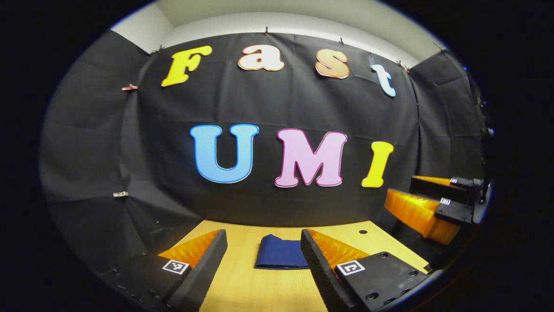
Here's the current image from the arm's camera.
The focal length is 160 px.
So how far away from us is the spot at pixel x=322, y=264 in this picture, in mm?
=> ~72 mm
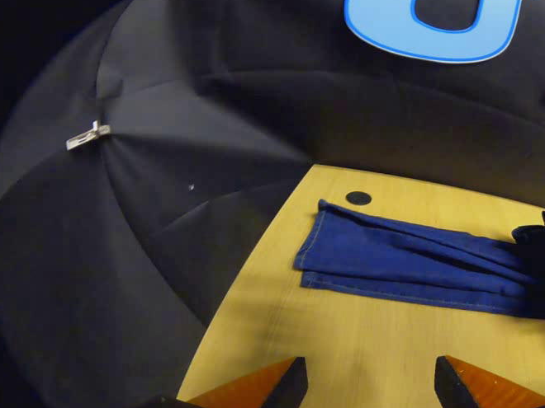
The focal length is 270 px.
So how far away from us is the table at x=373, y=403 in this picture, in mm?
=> ~188 mm
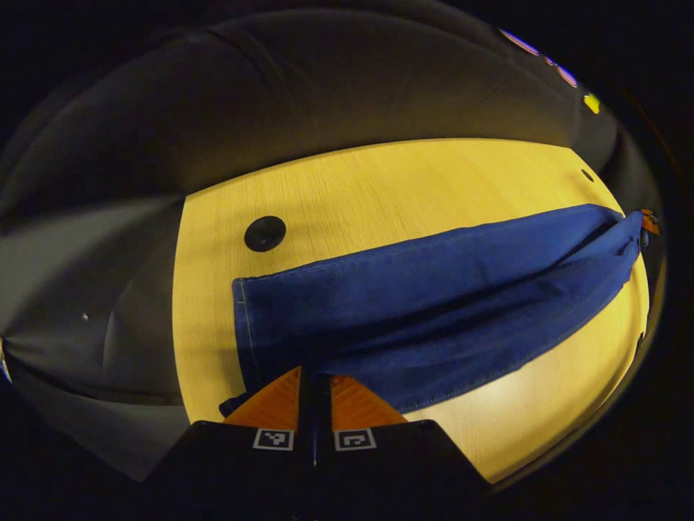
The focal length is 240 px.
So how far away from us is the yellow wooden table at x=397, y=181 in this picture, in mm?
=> ~285 mm
